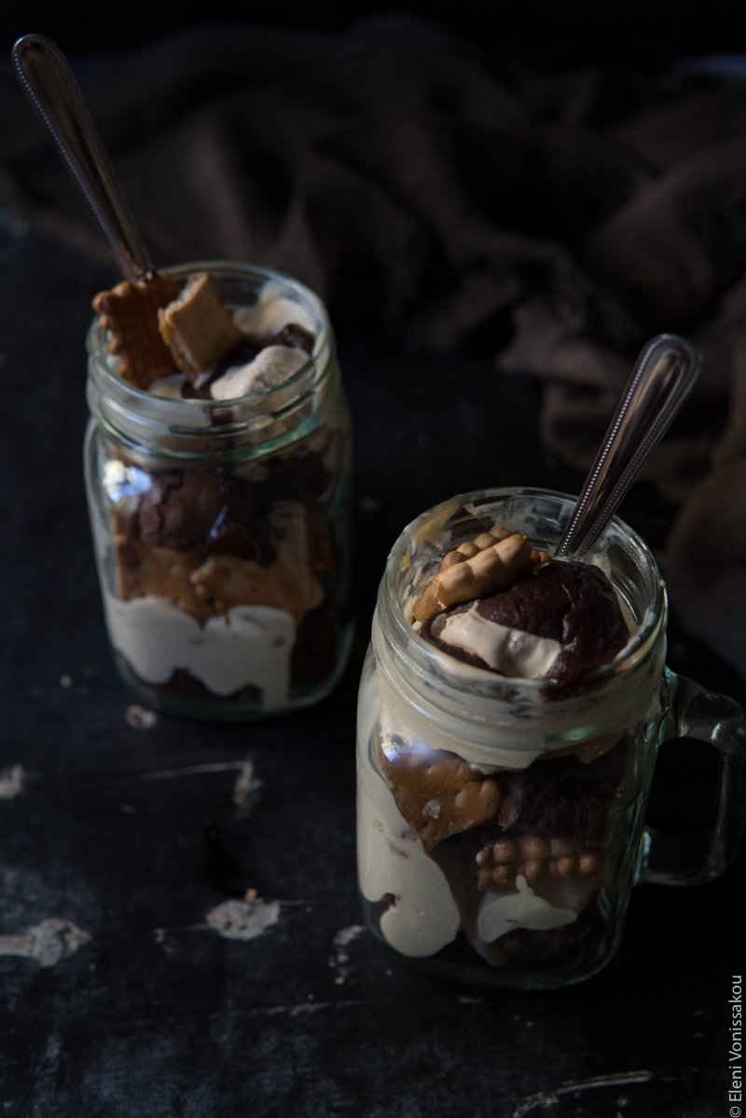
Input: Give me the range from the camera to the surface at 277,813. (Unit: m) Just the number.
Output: 0.503
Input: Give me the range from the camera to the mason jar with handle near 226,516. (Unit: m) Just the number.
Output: 0.469
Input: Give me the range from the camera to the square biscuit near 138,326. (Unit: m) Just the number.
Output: 0.475
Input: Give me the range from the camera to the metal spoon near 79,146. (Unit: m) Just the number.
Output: 0.459
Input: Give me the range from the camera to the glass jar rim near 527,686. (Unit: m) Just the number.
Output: 0.386
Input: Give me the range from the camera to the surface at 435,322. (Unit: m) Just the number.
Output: 0.650
